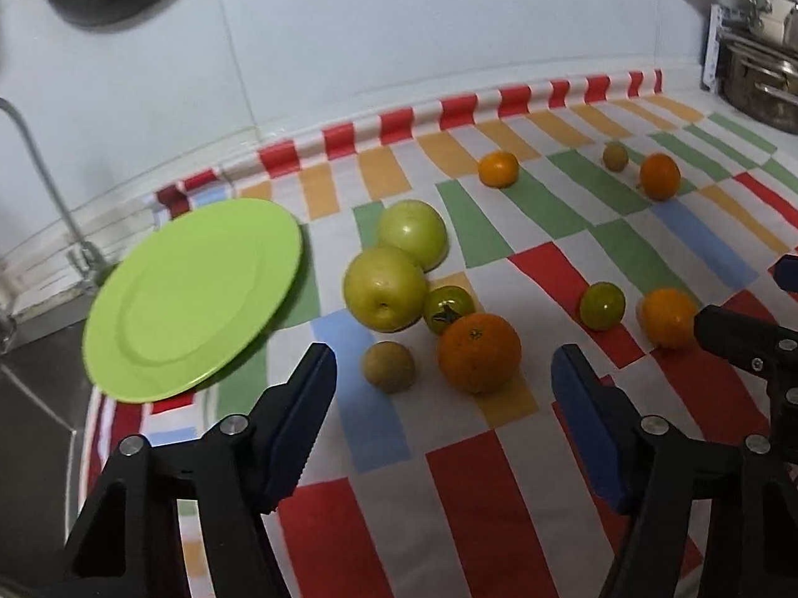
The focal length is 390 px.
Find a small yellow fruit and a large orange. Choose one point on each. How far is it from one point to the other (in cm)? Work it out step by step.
Small yellow fruit: pixel (386, 362), depth ≈ 18.6 cm
Large orange: pixel (480, 345), depth ≈ 17.5 cm
Difference in the image plane ≈ 4.7 cm
Depth difference = 18.6 − 17.5 = 1.1 cm
Straight-line distance = √(difference in the image plane² + depth difference²) = √(4.7² + 1.1²) = 4.8 cm
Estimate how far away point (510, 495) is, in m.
0.146
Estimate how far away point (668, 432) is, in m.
0.068
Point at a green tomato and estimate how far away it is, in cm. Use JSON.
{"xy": [602, 303], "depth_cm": 19.7}
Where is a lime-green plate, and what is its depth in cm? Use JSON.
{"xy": [206, 284], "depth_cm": 26.7}
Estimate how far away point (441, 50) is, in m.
0.396
